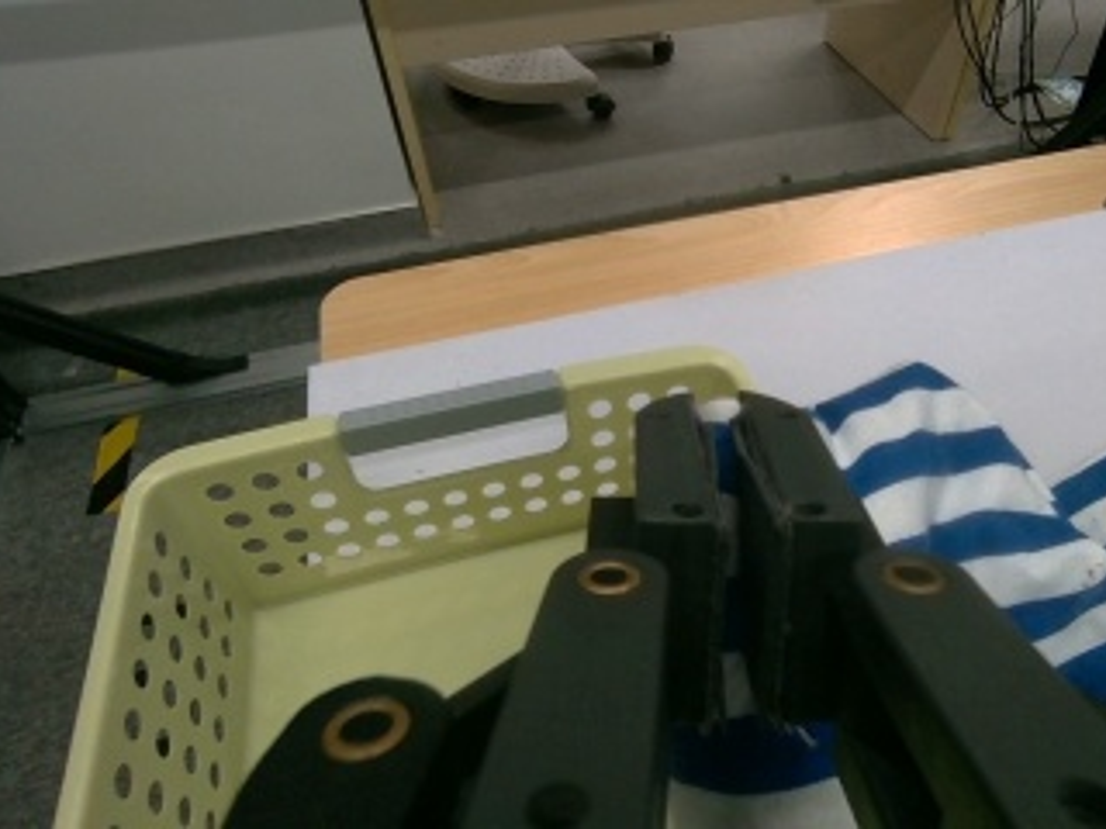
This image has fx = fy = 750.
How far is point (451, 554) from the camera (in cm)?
31.2
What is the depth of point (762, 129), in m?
1.734
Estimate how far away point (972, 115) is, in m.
1.737
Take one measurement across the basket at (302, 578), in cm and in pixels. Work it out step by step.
Real size ≈ 21.6 cm
Edges: (80, 704), (702, 350)
Size in the image = √((702 - 80)² + (704 - 350)²) = 716 px
